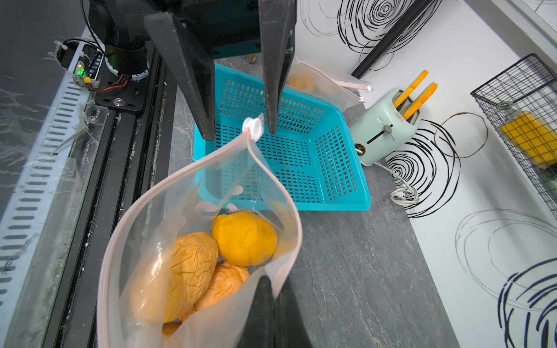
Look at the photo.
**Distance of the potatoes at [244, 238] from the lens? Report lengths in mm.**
Roughly 225 millimetres.

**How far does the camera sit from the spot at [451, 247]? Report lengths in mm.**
Roughly 542 millimetres.

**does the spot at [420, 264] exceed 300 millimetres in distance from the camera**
Yes.

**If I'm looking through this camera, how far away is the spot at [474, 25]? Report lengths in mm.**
Roughly 546 millimetres.

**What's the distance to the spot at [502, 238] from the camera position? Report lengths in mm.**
Roughly 465 millimetres.

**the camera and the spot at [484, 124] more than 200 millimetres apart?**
Yes.

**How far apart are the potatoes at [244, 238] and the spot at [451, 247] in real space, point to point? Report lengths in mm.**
Roughly 631 millimetres.

